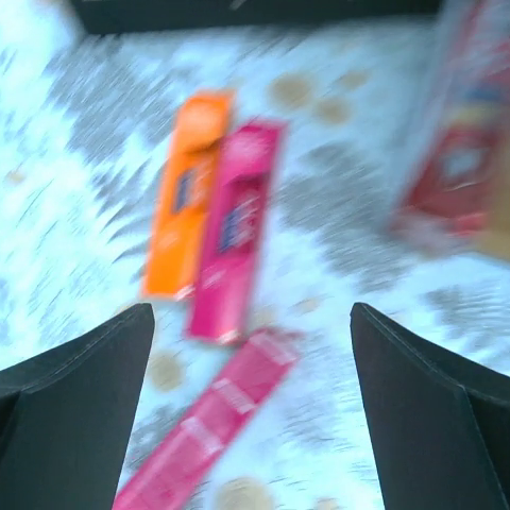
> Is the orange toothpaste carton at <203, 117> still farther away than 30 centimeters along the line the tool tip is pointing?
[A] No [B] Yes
A
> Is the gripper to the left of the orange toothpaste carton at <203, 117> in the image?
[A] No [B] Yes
A
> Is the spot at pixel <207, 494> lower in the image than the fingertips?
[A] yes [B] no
A
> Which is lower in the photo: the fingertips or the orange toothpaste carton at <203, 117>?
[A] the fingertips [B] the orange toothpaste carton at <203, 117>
A
